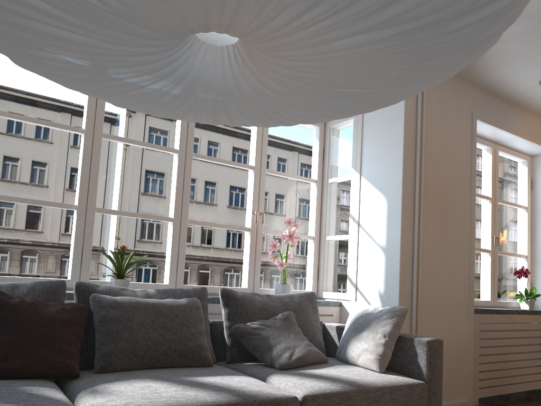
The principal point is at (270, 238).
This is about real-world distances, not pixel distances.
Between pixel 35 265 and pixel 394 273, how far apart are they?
5547 cm

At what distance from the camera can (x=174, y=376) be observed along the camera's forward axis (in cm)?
233

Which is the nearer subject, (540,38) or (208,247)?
(540,38)

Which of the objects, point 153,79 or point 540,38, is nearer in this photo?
point 153,79

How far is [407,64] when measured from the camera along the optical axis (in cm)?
111

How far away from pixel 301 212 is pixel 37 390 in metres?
52.2

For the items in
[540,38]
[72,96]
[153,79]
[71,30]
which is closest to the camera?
[71,30]

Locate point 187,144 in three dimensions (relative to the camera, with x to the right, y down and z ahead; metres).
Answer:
(-0.65, -0.73, 3.63)

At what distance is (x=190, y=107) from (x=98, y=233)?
55839 millimetres

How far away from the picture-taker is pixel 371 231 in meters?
3.81

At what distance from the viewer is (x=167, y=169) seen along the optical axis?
53.2 m

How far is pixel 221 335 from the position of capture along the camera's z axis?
10.1 ft

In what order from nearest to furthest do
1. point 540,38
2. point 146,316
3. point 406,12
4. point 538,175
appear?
point 406,12 < point 146,316 < point 540,38 < point 538,175

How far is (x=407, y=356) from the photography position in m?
2.91

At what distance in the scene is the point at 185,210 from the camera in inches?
141

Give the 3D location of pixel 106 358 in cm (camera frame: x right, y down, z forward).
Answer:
(-82, 61, 235)

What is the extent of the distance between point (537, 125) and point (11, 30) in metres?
5.06

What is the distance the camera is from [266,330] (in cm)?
295

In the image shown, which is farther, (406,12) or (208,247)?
(208,247)

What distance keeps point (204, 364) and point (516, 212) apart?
53525mm

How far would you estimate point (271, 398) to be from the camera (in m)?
2.17

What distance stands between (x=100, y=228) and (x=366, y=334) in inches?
2155

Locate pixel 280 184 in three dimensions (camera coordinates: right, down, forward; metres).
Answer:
(1.13, -6.23, 54.01)
